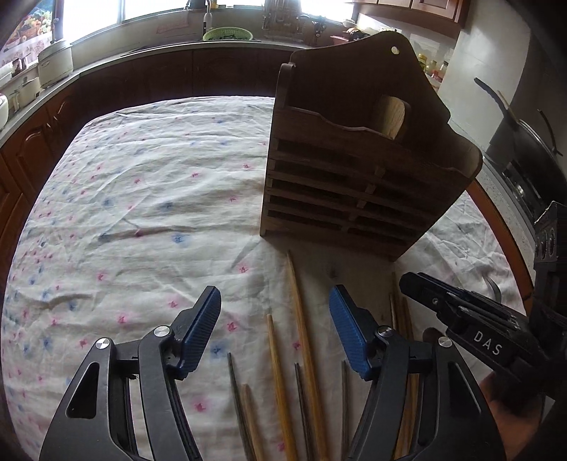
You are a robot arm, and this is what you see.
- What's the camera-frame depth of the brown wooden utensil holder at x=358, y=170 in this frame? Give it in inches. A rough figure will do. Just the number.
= 5
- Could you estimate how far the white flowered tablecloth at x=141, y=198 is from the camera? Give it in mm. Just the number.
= 195
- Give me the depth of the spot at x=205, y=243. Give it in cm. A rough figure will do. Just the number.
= 18
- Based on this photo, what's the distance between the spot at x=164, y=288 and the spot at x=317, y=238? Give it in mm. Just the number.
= 132
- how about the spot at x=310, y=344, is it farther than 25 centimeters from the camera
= No.
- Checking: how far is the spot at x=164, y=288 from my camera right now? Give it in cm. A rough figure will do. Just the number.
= 15
